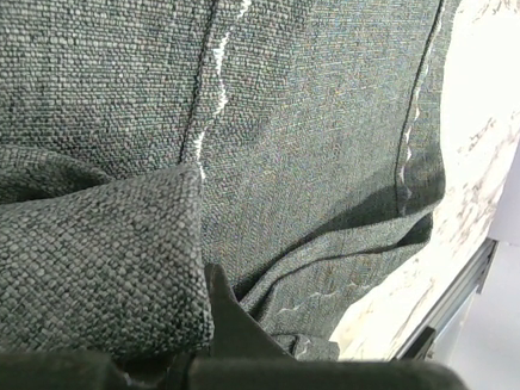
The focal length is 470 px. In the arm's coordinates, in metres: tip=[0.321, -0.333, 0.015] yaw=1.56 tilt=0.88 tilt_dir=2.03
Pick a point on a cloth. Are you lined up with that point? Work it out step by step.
Cloth: at (264, 54)
Spot straight below the gripper: (190, 265)
Offset right in the picture ≈ 0.033 m
Offset up in the picture ≈ 0.061 m
Picture right, in the arm's axes = (cos(yaw), sin(yaw)) = (cos(1.56), sin(1.56)) = (0.011, 1.000)
Picture up, in the arm's axes = (-sin(yaw), cos(yaw)) = (-1.000, 0.011)
Move = offset right · picture right + offset up · picture up = 0.033 · (0.011, 1.000) + 0.061 · (-1.000, 0.011) = (-0.061, 0.034) m
Target = tip + move = (0.321, -0.333) + (-0.061, 0.034) = (0.260, -0.299) m
Distance to move = √((-0.061)² + 0.034²) = 0.070 m
Lined up (within 0.02 m)? 0.070 ≥ 0.02, so no
